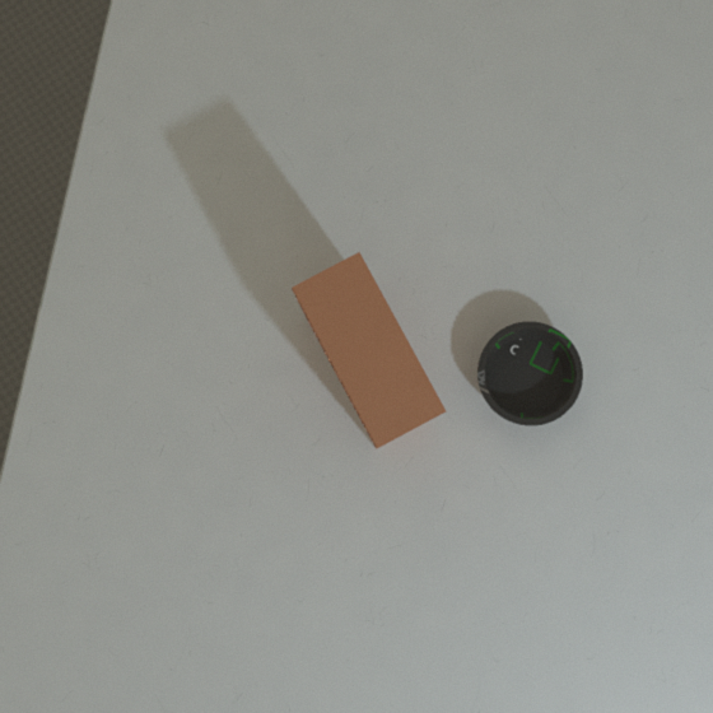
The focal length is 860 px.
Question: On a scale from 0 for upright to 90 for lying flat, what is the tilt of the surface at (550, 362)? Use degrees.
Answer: 89

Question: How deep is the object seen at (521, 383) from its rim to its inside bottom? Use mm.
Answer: 13

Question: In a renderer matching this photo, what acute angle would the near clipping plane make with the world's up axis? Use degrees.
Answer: 84

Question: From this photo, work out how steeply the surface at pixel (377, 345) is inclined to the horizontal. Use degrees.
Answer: 0

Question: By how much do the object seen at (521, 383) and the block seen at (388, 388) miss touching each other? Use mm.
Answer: 26

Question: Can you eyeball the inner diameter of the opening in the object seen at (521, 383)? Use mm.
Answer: 48

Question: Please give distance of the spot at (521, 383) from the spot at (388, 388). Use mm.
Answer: 102

